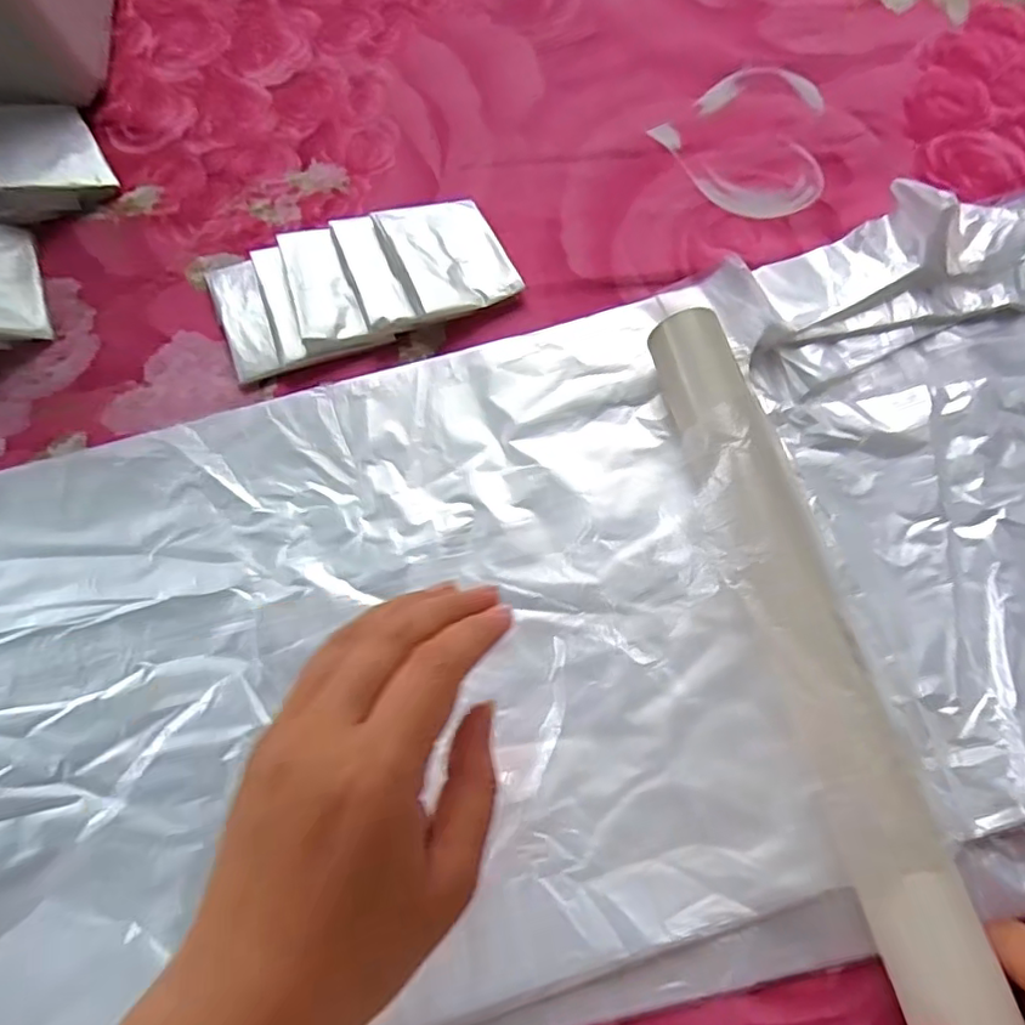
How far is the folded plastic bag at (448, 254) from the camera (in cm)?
40.6
